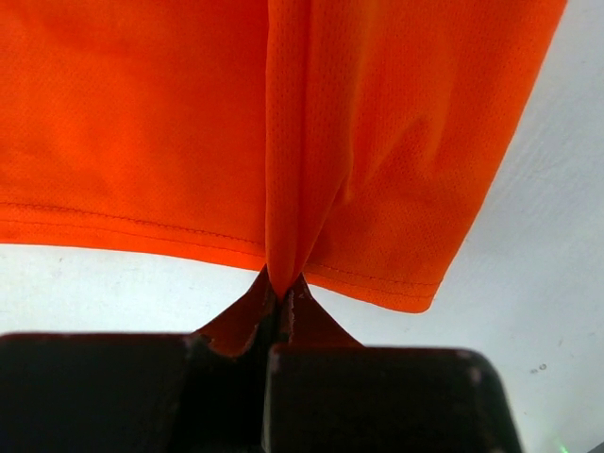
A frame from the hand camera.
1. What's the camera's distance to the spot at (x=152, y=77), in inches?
5.1 in
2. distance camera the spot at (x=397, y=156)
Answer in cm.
13.3 cm
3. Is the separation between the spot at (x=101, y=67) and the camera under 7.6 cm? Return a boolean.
False
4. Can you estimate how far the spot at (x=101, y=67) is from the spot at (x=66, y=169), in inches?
1.7 in
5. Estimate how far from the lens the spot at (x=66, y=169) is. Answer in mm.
144 mm
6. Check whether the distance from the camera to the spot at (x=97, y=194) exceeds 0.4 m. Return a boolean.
False
